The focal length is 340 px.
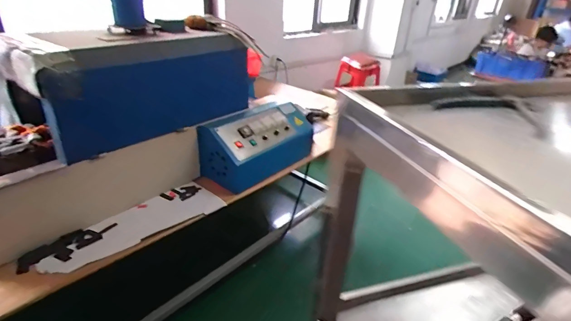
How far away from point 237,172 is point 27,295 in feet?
2.417

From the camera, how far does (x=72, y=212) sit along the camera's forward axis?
1079 mm

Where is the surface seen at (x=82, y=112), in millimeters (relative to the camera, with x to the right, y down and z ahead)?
(-573, -135, 958)

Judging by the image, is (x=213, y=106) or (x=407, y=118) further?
(x=213, y=106)

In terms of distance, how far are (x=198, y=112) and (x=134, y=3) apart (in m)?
0.457

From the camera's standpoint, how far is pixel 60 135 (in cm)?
97.2

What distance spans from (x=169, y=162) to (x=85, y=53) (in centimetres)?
48.7

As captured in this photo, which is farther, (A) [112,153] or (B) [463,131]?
(A) [112,153]

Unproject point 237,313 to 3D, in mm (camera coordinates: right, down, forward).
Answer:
(-263, 845, 1870)

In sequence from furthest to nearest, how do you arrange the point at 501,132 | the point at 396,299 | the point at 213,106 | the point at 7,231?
the point at 213,106 > the point at 7,231 > the point at 396,299 > the point at 501,132

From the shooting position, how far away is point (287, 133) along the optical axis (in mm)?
1471

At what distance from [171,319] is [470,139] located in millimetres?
1717

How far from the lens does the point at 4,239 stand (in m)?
0.949

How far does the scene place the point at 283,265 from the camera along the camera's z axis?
1.976 meters

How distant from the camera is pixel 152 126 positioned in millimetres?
1254

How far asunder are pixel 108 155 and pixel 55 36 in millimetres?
387

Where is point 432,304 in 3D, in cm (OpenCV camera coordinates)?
(29.2, 28.7, 67.7)

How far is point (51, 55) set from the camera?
0.816 meters

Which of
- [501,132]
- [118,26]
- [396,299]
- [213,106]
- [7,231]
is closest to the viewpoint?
[501,132]

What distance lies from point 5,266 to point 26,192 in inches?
7.91

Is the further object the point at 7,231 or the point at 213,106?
the point at 213,106

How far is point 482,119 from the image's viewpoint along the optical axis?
18.18 inches

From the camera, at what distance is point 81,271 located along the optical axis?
0.913 m
